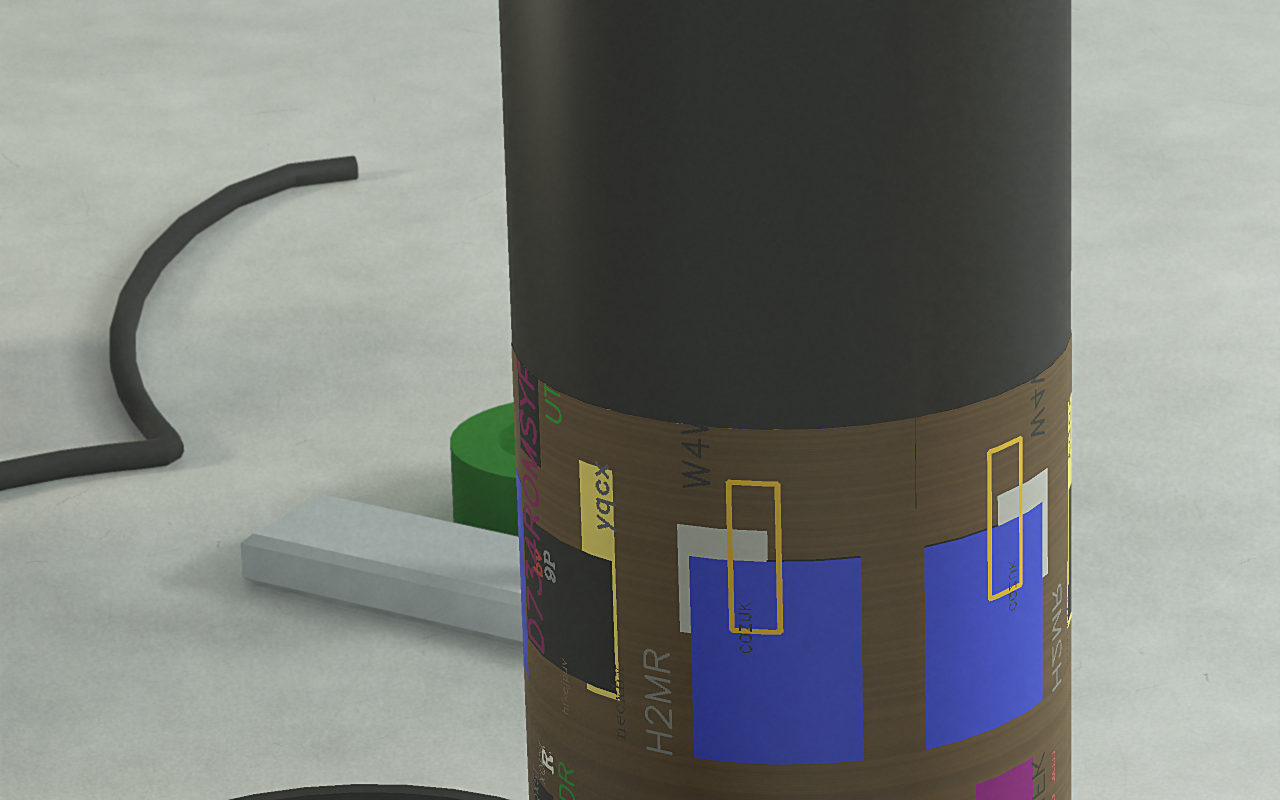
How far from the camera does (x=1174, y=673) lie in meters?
1.08

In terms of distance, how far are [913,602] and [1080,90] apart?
2.222ft

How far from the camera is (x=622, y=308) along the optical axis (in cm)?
78.3

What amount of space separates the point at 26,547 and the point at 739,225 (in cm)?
42.1

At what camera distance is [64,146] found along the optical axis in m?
1.43

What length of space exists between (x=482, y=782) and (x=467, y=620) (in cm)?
7.3

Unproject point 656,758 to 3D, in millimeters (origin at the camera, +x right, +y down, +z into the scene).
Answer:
(3, 55, 807)

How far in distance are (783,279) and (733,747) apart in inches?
3.02

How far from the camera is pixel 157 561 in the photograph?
115.0 centimetres

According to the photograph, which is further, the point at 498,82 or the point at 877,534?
the point at 498,82

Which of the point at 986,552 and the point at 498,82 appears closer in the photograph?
the point at 986,552

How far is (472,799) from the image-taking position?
0.78 metres

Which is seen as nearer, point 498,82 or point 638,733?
point 638,733

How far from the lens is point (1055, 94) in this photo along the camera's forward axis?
0.79 metres

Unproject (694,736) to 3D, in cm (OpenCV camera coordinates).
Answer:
(0.8, 5.2, 80.2)

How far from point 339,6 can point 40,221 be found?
8.13 inches

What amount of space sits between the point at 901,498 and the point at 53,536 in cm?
41.4

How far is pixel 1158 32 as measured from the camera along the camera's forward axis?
1.51m

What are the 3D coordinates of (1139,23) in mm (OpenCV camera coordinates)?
(145, -109, 1516)

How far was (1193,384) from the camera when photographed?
1.24 m

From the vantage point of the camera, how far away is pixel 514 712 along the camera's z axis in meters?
1.07
